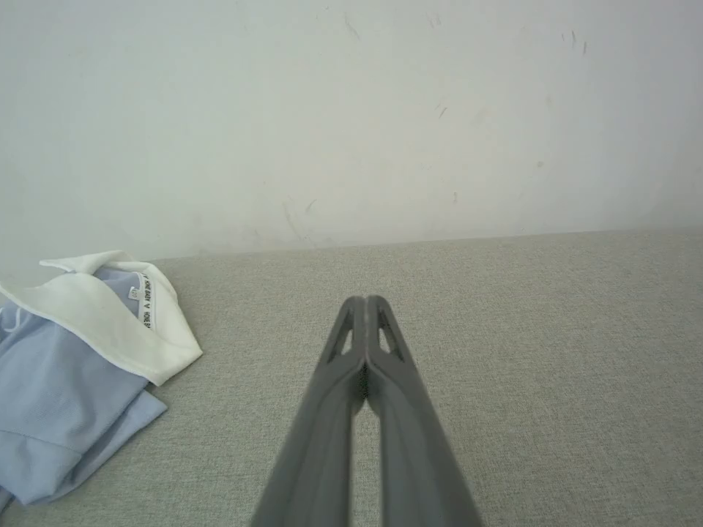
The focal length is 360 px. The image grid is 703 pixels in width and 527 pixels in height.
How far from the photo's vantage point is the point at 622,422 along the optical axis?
0.203 meters

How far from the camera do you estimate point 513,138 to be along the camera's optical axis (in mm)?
495

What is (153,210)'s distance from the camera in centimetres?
57.7

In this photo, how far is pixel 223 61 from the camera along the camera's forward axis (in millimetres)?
458

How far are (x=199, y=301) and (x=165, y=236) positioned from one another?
296mm

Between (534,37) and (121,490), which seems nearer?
(121,490)

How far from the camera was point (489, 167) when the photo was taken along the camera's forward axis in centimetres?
51.9

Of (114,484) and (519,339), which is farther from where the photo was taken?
(519,339)

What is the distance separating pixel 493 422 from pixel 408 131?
39.9cm

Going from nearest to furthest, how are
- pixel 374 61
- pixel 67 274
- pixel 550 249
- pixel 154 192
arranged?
pixel 67 274 → pixel 550 249 → pixel 374 61 → pixel 154 192

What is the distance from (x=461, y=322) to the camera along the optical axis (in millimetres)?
292

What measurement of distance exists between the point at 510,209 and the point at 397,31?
0.301 meters

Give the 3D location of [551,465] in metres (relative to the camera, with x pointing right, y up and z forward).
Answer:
(0.115, -0.116, 0.190)

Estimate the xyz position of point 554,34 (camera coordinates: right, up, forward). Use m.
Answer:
(0.248, 0.282, 0.423)

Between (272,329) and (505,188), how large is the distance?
1.360ft

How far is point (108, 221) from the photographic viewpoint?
0.590 meters

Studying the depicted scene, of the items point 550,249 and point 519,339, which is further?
point 550,249

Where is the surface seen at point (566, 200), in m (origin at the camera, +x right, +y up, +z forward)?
(0.340, 0.100, 0.543)

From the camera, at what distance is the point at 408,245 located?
0.431 metres

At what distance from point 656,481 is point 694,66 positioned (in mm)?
540

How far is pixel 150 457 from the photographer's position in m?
0.226

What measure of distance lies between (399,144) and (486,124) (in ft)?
0.401

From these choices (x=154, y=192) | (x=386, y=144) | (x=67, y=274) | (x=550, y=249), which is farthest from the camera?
(x=154, y=192)
